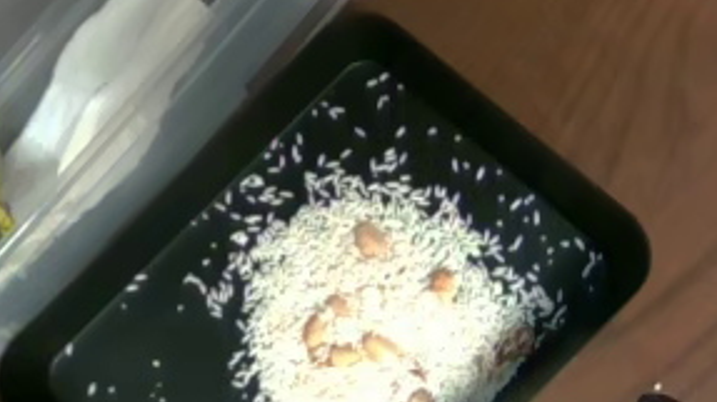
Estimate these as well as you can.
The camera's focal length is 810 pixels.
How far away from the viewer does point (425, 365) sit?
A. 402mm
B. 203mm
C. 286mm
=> A
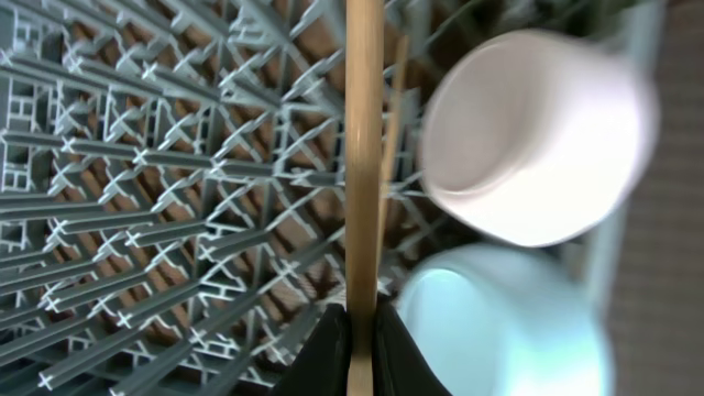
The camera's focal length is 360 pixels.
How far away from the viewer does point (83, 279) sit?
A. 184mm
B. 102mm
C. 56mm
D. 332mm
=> D
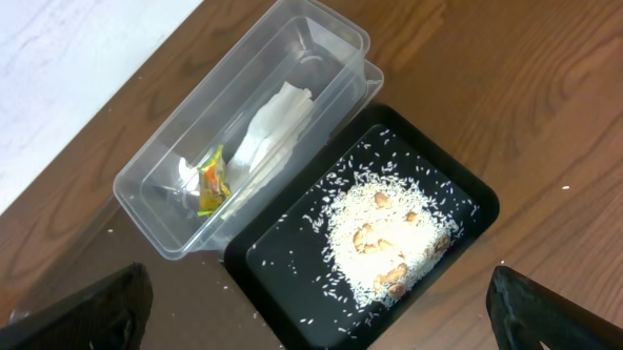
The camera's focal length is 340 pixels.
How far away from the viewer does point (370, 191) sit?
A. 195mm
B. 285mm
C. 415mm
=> C
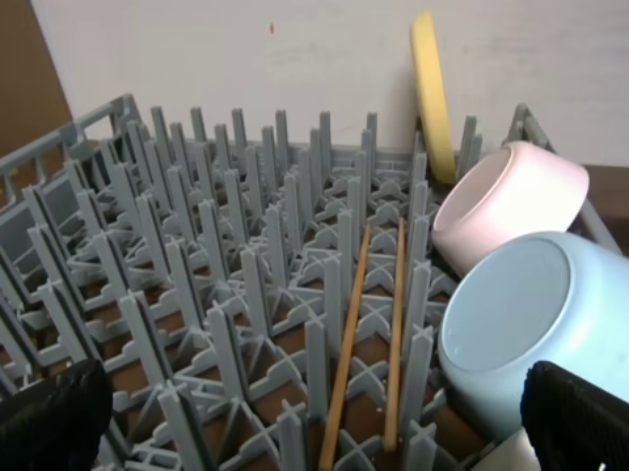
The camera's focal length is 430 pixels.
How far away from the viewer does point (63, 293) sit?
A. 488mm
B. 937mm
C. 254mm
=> C
